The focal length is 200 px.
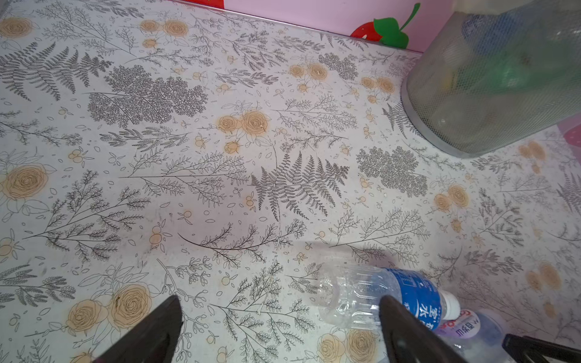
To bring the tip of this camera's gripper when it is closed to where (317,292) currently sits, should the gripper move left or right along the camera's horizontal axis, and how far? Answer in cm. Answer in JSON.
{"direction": "right", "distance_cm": 4.2}

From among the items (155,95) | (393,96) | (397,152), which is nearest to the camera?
(155,95)

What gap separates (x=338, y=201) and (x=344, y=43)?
0.34 m

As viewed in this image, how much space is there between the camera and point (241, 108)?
1.056 feet

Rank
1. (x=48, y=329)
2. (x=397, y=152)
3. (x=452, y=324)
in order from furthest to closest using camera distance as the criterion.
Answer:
(x=397, y=152) → (x=452, y=324) → (x=48, y=329)

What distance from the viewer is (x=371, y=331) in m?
0.24

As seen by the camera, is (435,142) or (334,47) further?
(334,47)

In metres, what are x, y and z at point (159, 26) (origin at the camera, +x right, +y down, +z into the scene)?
(-0.214, -0.262, 0.349)

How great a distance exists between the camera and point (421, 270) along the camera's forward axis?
284mm

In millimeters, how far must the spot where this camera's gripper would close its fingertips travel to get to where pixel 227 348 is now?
170

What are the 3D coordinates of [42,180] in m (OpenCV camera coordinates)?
(-0.279, -0.009, 0.235)

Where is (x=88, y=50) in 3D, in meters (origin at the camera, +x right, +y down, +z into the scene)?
(-0.294, -0.197, 0.307)

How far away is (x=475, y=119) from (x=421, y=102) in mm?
81

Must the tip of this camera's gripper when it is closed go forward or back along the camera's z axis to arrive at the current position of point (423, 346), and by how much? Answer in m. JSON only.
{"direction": "back", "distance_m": 0.029}

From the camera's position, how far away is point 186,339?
21.0cm

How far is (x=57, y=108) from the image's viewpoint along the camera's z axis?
267mm

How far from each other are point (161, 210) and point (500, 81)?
1.536ft

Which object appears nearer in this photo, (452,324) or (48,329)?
(48,329)

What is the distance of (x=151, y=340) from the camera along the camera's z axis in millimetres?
72

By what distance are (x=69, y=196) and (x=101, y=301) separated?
12.1 centimetres

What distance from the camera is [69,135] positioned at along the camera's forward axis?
0.26 metres

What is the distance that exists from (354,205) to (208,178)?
211mm

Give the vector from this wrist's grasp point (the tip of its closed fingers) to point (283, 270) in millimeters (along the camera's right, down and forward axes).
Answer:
(0, 44, 155)

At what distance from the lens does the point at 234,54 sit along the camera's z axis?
35.9 cm

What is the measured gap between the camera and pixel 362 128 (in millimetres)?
355

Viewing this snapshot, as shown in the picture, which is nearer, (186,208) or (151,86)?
(186,208)

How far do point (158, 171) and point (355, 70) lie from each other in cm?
39.3
